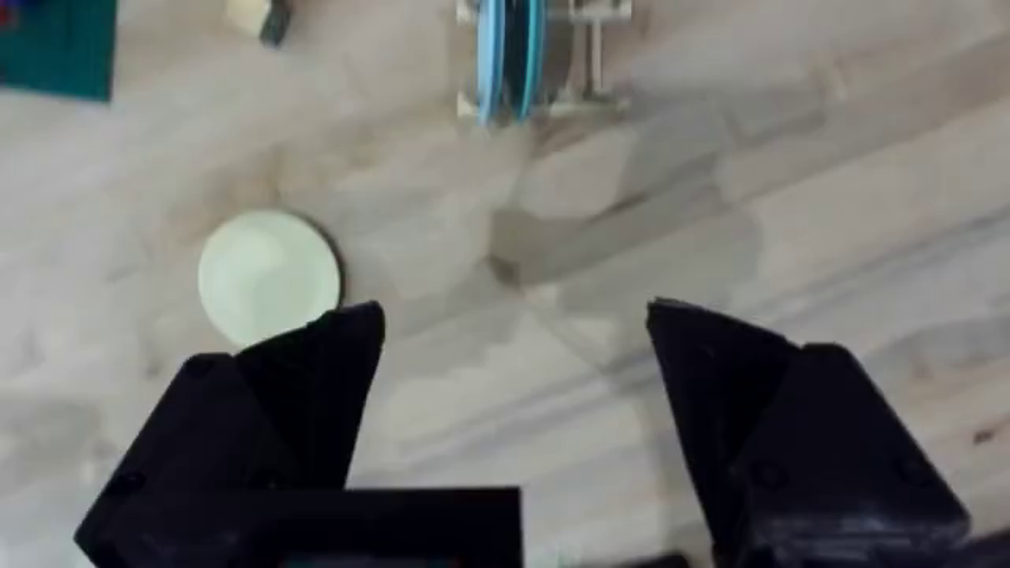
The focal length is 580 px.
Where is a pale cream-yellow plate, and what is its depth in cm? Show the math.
Location: (270, 276)
Edges: (200, 297), (336, 245)
Span in the image = √((336 − 200)² + (297 − 245)²) = 146 px
Real span ≈ 12.2 cm
Depth = focal length × real span ÷ span in the image = 580 × 12.2 ÷ 146 = 48.5 cm
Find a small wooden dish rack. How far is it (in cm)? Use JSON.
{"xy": [592, 57], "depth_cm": 42.5}
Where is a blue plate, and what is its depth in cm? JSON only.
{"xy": [493, 57], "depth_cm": 33.1}
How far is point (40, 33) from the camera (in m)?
0.456
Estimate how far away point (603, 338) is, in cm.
45.1
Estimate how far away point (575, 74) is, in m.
0.431
